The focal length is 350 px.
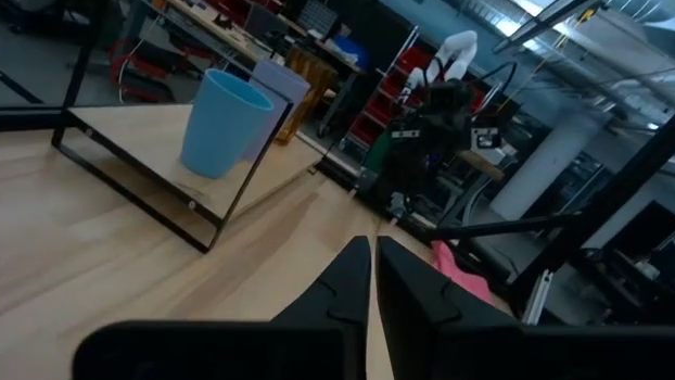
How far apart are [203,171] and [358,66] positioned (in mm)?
4126

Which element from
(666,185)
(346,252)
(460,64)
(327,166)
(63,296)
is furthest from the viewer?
(666,185)

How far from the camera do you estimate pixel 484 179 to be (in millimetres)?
2425

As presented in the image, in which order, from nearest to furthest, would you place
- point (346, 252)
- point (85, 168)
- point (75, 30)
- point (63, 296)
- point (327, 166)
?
1. point (346, 252)
2. point (63, 296)
3. point (85, 168)
4. point (327, 166)
5. point (75, 30)

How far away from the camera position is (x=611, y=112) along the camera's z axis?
4.40m

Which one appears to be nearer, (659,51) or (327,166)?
(327,166)

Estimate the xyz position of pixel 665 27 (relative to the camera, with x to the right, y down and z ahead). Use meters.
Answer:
(2.991, -1.477, 3.168)

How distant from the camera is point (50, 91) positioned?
2.03m

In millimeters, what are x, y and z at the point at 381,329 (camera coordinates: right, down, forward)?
(53, 168, 419)

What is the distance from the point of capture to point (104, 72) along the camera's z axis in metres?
2.60

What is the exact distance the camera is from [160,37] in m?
3.21

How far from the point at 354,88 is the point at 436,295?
14.557 ft

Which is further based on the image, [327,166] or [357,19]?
[357,19]

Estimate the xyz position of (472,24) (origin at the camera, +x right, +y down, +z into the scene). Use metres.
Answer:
(1.687, -2.064, 4.363)

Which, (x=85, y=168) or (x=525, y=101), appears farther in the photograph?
(x=525, y=101)

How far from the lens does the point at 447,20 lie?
439.4 cm

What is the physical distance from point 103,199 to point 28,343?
0.16 metres

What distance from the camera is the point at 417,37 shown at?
406.6cm

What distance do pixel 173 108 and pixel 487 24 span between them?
486.2cm

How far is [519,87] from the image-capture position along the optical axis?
4.68 m

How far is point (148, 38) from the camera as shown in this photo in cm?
295.9

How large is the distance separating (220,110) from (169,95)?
2.77m

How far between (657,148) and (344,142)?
149.23 inches
